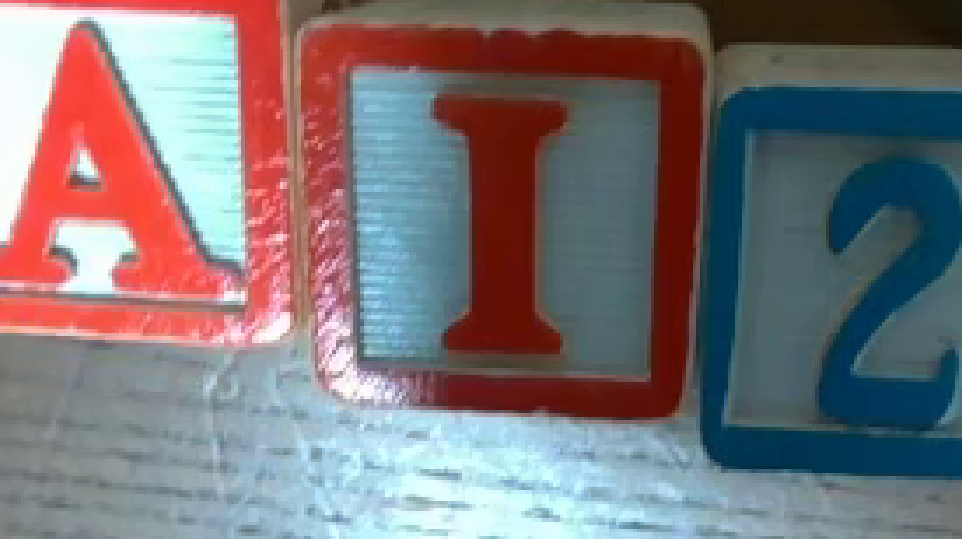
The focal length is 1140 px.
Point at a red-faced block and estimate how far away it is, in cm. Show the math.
Location: (501, 113)
Opposite edges: (306, 206), (697, 206)
Size in pixels = 697 − 306 = 391 px
True size ≈ 2.9 cm
Depth = focal length × true size ÷ size in pixels = 1140 × 2.9 ÷ 391 = 8.5 cm
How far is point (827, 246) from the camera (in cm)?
8.3
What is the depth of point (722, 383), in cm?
8.7
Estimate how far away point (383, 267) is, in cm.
8.6
